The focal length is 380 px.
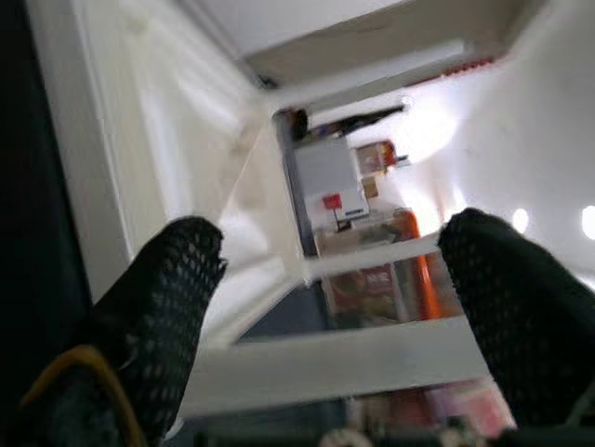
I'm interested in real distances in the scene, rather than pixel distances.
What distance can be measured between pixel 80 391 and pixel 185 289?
2.6 cm

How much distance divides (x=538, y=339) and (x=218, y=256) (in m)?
0.072

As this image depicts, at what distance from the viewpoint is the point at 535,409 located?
0.064 meters

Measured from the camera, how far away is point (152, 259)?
74 mm

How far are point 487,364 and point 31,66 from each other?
28.8cm

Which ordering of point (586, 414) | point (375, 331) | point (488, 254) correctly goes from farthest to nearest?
point (375, 331), point (488, 254), point (586, 414)

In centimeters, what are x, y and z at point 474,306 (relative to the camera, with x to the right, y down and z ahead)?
(3.9, 2.0, 8.1)

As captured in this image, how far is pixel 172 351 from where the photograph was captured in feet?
0.228

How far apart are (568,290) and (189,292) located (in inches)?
2.77

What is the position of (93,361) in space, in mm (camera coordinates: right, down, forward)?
(-32, 23, 58)

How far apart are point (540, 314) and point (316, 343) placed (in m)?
0.153

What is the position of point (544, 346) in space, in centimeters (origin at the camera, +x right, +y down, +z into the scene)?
(4.2, 2.2, 6.3)

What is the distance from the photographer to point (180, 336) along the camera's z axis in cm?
7.3

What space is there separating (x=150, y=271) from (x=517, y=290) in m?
0.069

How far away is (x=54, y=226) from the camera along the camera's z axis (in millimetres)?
226

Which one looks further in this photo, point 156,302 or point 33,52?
point 33,52

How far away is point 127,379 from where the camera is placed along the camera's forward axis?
6.0 cm

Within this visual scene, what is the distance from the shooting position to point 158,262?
73 millimetres

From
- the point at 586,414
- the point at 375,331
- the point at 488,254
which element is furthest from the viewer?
the point at 375,331

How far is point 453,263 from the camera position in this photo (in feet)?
0.299

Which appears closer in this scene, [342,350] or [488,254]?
[488,254]

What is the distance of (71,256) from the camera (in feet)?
0.749
